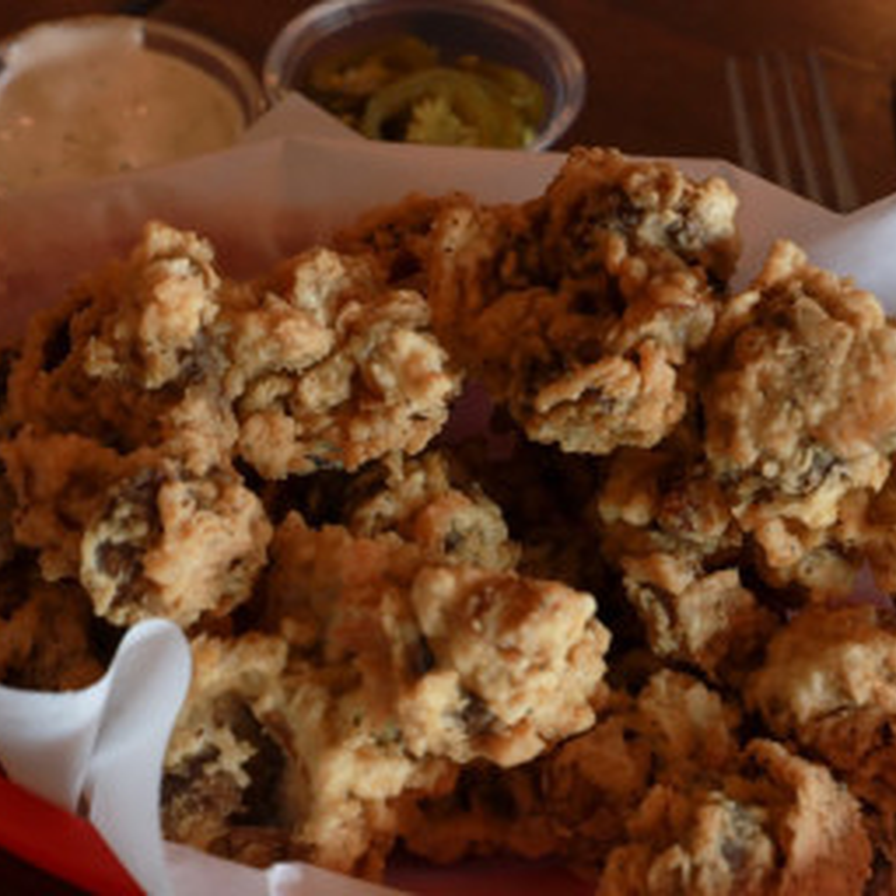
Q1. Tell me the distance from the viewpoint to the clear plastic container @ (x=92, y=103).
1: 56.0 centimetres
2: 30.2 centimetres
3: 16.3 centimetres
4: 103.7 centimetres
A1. 1

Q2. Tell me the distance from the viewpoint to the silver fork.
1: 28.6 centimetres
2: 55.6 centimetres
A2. 2

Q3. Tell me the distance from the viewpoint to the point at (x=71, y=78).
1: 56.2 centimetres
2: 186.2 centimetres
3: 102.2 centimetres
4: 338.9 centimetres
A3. 1

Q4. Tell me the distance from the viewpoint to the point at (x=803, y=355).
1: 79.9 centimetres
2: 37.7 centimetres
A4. 2

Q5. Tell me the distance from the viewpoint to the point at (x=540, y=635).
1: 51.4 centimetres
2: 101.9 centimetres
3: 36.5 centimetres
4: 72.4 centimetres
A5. 3

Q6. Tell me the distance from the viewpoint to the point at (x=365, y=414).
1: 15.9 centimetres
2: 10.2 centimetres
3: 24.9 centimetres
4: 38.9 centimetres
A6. 4

